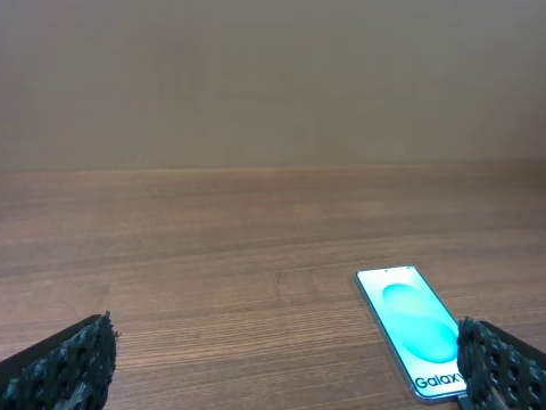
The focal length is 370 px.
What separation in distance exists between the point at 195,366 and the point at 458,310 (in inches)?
9.78

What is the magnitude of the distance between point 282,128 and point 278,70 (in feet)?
0.30

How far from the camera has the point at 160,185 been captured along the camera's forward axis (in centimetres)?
55.9

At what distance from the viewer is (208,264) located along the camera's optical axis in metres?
0.40

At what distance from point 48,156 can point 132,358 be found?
1.351ft

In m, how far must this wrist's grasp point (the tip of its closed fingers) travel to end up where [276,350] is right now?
0.23

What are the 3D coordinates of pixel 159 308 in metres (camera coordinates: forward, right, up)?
(0.342, -0.103, -0.094)

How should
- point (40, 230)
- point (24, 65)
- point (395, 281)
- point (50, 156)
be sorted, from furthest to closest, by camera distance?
point (50, 156), point (24, 65), point (40, 230), point (395, 281)

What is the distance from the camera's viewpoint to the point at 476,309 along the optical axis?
348 mm

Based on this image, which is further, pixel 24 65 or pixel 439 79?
pixel 439 79

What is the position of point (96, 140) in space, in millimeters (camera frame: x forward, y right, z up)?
(573, -267, 97)

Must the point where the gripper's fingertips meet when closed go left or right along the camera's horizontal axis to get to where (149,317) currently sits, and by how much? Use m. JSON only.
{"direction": "left", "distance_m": 0.113}

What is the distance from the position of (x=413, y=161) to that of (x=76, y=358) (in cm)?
67.5

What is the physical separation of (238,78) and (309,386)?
44.0 centimetres

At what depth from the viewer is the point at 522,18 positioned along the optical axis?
1.885 feet

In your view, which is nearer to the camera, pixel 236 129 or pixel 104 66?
pixel 104 66

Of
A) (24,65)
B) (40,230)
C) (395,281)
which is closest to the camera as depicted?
(395,281)

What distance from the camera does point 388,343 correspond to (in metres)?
0.31

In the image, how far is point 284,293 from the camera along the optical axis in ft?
1.19

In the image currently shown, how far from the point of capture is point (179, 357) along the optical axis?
0.968 feet

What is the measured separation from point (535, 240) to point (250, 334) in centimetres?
39.1

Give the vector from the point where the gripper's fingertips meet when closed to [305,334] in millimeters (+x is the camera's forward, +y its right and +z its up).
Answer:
(223, 24, -78)

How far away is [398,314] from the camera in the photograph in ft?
1.08

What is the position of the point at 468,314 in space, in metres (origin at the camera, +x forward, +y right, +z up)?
(0.340, 0.187, -0.105)

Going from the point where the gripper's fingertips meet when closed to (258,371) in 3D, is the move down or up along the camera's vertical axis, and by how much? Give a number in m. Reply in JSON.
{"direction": "down", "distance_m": 0.095}

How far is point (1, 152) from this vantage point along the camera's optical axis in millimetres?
562

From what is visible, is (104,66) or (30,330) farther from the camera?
(104,66)
